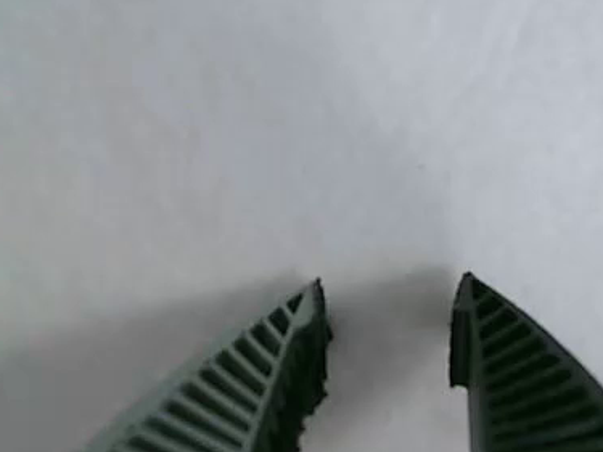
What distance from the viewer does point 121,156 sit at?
0.14 metres

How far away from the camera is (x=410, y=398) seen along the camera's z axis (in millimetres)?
140

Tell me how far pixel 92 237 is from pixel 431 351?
0.07m

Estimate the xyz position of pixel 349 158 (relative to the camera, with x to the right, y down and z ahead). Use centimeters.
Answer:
(0.9, -1.3, 13.8)

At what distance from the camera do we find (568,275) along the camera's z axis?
142 mm

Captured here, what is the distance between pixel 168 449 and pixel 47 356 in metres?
0.05

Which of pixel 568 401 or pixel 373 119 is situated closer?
pixel 568 401

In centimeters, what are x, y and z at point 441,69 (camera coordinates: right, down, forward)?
(2.7, -3.0, 13.8)

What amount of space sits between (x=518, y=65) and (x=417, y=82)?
2.1 cm

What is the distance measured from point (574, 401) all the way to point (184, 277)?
0.07 m

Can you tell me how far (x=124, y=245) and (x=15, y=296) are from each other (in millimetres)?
20

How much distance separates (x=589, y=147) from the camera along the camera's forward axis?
0.14 metres

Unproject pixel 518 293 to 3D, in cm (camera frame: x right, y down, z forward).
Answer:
(4.3, 1.3, 14.1)

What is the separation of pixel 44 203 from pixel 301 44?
2.16 inches

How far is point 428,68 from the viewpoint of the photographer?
138mm

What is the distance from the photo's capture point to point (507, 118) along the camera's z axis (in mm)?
139

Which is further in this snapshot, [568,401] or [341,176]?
[341,176]

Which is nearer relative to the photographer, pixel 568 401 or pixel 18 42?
pixel 568 401

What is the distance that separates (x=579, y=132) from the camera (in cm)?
14.1

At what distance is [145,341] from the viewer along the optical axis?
0.450 feet

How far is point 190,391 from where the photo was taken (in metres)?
0.10
